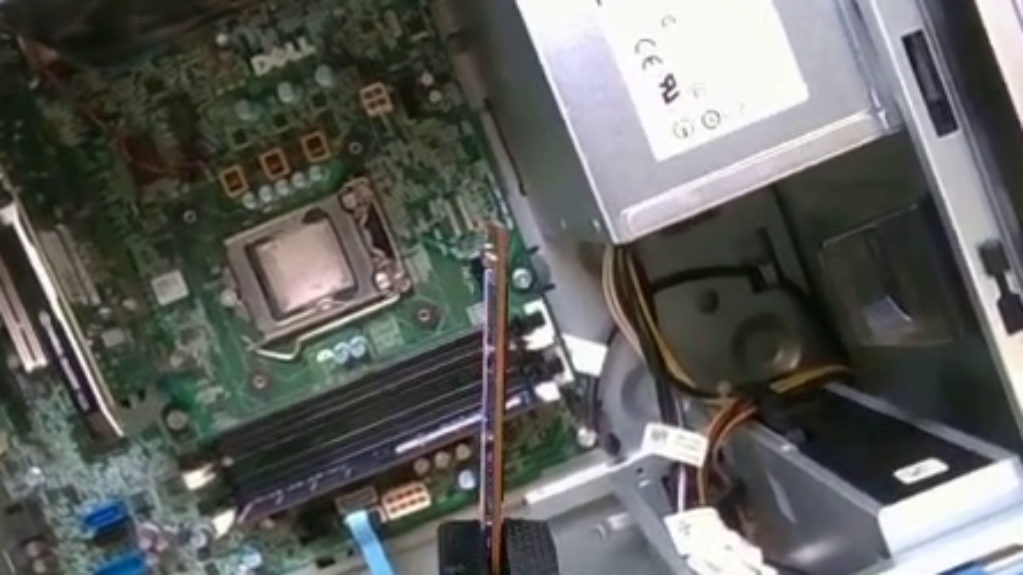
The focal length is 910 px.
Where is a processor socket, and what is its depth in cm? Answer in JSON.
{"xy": [318, 265], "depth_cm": 37.6}
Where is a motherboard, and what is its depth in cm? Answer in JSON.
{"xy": [191, 261], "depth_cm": 38.1}
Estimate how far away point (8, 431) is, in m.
0.386
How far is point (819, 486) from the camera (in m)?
0.277
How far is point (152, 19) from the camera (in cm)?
29.9
